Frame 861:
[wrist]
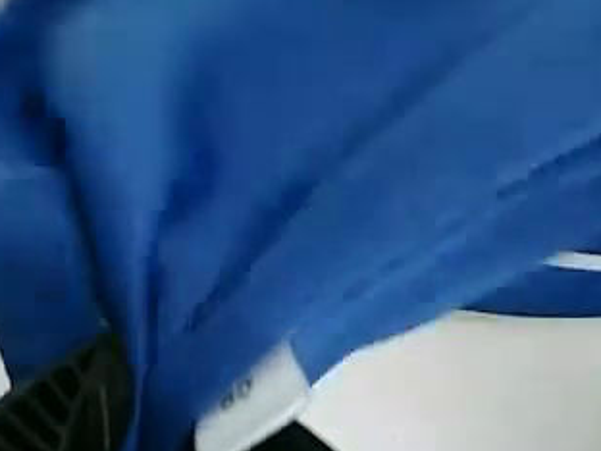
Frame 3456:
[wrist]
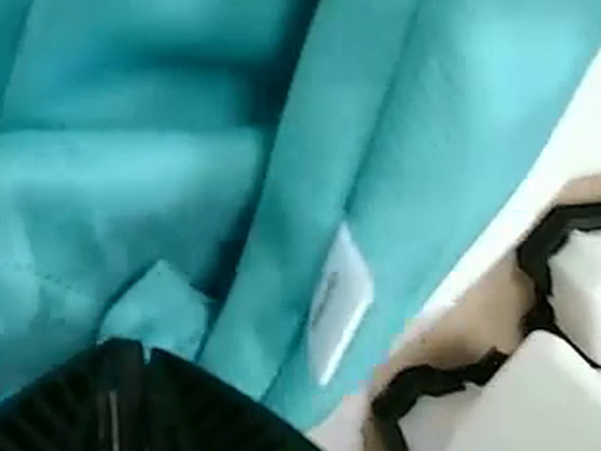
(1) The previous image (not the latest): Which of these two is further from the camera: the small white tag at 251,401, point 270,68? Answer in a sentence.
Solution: From the camera's viewpoint, the farther of the small white tag at 251,401 and point 270,68 is point 270,68.
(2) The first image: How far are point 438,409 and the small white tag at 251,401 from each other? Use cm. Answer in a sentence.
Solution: A string stretched from point 438,409 to the small white tag at 251,401 would measure 12.3 cm.
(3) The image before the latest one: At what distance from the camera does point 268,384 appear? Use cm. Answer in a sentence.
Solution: Seen from the camera, point 268,384 lies at a depth of 11.0 cm.
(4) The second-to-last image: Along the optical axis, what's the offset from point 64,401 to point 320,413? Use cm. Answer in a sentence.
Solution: Point 320,413 is more remote from the camera than point 64,401 by 10.7 cm.
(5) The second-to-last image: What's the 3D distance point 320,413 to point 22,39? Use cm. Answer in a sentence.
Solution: In the real scene, point 320,413 and point 22,39 are separated by 11.5 cm, point to point.
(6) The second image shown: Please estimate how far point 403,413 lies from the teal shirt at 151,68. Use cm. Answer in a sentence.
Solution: The distance from point 403,413 to the teal shirt at 151,68 is 13.1 cm.
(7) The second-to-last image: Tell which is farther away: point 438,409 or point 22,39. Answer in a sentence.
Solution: As for point 438,409 and point 22,39, the farther away is point 438,409.
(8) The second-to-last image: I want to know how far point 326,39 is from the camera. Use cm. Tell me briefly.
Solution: In camera coordinates, point 326,39 has a depth of 15.3 cm.
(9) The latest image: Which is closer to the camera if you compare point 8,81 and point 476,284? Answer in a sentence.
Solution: Measured from the camera, the closer of point 8,81 and point 476,284 is point 8,81.
